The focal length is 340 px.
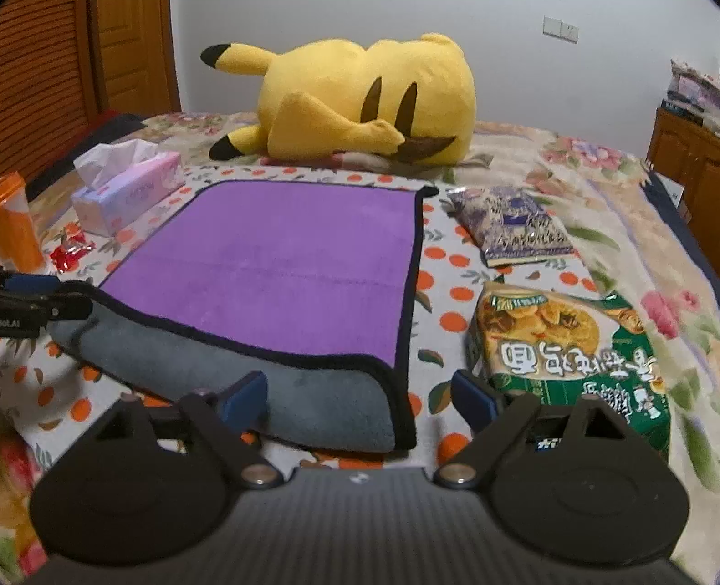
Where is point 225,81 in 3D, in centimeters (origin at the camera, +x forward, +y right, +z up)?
(149.1, -74.6, 116.8)

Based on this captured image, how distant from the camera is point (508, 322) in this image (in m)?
0.192

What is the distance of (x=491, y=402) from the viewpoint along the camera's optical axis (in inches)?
3.93

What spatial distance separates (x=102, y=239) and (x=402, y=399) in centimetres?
41.8

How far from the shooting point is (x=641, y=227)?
42.9 cm

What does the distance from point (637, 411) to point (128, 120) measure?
1.175 m

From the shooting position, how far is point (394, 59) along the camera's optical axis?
17.79 inches

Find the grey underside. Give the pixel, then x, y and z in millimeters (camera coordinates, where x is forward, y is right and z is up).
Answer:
(286,389), at (186, -42, -56)

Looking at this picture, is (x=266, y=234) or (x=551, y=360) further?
(x=266, y=234)

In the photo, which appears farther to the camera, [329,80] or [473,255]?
[329,80]

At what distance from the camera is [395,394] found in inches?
6.38

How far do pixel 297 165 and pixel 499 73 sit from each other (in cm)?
126.9

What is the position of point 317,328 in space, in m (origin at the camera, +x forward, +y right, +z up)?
(0.238, -0.030, -0.026)

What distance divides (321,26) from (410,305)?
161.6 cm

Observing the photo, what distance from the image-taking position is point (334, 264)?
0.294 meters

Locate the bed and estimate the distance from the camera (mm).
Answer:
[587, 216], 427 mm

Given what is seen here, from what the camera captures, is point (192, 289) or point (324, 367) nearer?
point (324, 367)

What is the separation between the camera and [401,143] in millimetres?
477

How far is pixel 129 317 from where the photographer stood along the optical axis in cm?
21.6
